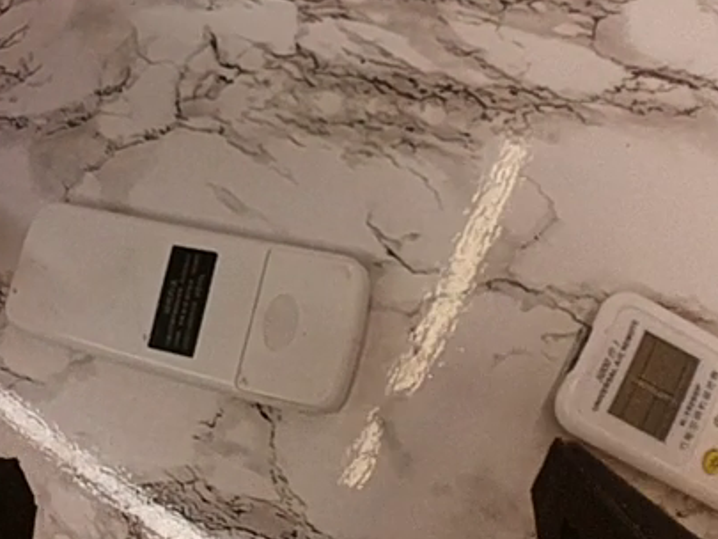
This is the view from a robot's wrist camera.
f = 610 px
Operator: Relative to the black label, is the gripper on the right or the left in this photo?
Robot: right
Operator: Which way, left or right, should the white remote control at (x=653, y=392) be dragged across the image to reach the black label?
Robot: left
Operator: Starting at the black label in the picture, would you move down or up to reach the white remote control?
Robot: down
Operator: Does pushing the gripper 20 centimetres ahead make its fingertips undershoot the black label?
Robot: no
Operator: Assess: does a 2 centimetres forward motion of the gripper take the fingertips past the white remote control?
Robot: no
